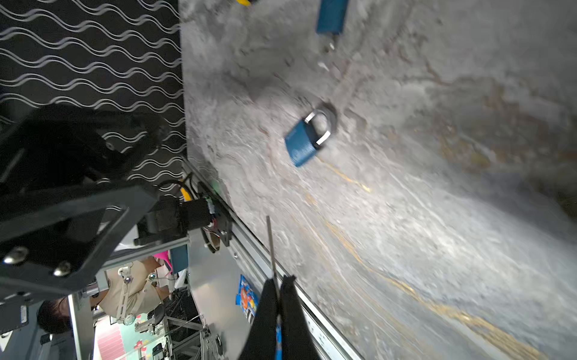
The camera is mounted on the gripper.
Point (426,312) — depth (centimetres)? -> 14.4 cm
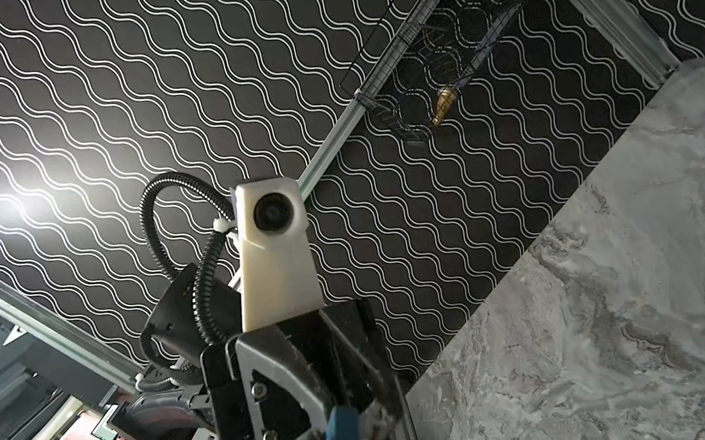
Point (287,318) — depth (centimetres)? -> 19.4 cm
